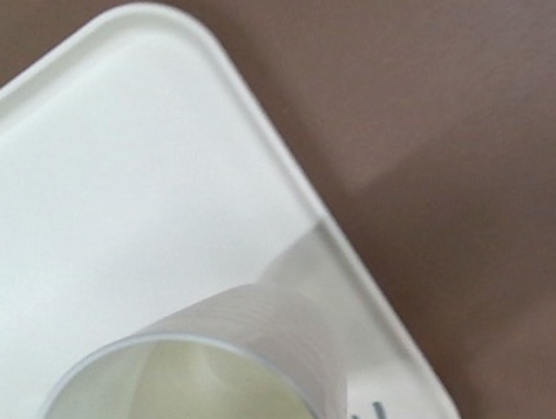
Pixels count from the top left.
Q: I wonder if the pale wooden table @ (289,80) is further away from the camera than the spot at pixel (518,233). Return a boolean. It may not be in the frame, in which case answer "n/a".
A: n/a
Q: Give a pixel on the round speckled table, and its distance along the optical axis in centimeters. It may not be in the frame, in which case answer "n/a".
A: n/a
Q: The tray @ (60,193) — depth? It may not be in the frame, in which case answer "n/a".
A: 27 cm
